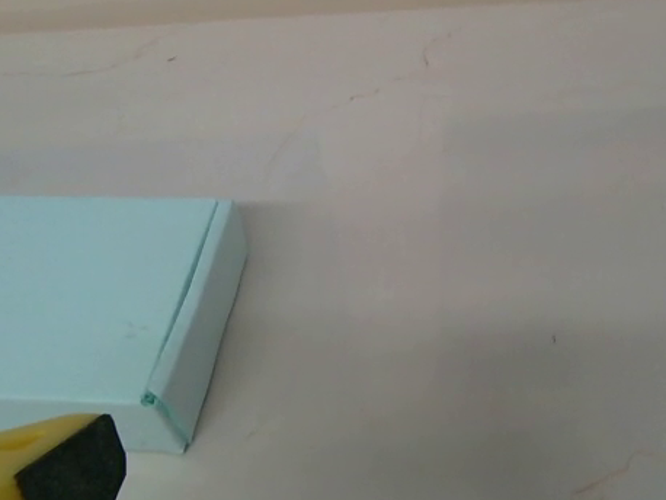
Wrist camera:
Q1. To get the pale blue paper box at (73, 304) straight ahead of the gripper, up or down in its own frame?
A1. Go down.

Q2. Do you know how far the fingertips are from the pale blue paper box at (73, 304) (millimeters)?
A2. Something like 186 millimetres.

